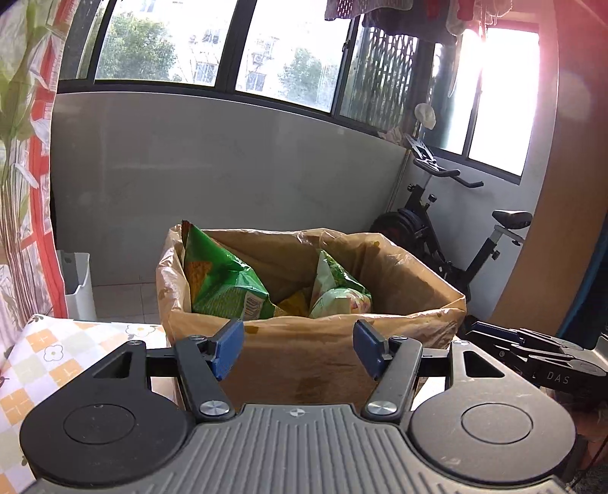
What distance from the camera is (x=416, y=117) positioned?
71.50 inches

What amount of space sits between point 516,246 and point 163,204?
70.28 inches

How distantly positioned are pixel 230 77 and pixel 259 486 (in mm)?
1608

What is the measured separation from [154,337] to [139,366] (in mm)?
409

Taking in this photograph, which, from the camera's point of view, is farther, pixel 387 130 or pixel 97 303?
pixel 387 130

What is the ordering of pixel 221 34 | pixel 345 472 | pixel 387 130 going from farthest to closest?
pixel 387 130 → pixel 221 34 → pixel 345 472

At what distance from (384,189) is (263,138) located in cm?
98.7

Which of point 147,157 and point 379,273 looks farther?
point 147,157

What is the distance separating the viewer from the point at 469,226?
1509 mm

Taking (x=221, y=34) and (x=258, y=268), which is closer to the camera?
(x=258, y=268)

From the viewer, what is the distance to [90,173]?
100.1 cm

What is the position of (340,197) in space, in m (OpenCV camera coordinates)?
(0.274, -0.382, 1.781)

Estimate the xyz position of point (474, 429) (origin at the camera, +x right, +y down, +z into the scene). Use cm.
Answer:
(4.0, 3.9, 4.6)

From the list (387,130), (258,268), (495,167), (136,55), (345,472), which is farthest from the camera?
(387,130)

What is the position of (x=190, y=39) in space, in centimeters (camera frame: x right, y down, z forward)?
(-54.5, -110.3, 104.7)

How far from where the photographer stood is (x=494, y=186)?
4.445 ft

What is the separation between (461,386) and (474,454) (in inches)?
1.07

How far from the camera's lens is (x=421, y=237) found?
1.56m

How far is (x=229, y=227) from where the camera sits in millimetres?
1503

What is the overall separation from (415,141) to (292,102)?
78.7cm

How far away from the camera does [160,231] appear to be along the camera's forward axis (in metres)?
1.32

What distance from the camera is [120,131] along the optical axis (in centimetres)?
100.1

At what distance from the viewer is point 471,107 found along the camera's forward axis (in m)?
1.53
